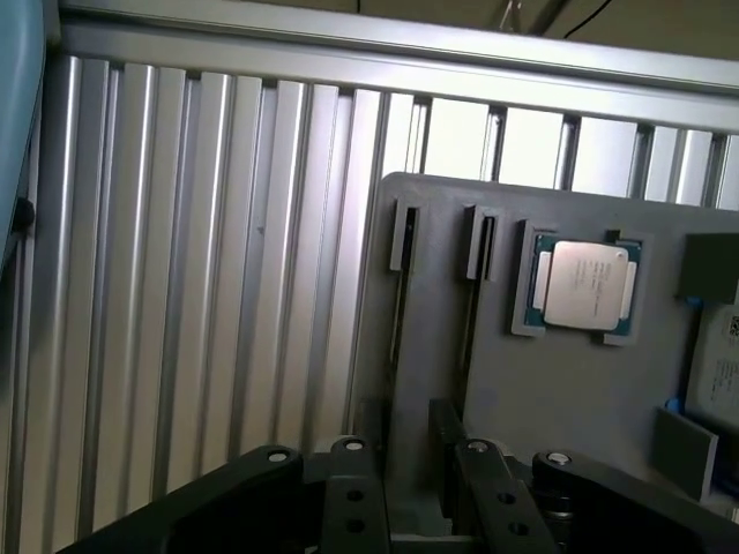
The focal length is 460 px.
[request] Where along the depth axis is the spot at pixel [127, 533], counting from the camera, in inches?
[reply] 2.9 in
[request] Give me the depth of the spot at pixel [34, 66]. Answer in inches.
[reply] 7.8 in
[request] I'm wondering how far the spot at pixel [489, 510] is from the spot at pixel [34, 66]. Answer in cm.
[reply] 24.7 cm
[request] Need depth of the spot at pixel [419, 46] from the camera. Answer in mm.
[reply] 234 mm
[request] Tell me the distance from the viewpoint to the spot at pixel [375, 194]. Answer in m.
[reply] 0.241 m
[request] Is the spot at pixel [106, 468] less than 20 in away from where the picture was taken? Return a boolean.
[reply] true
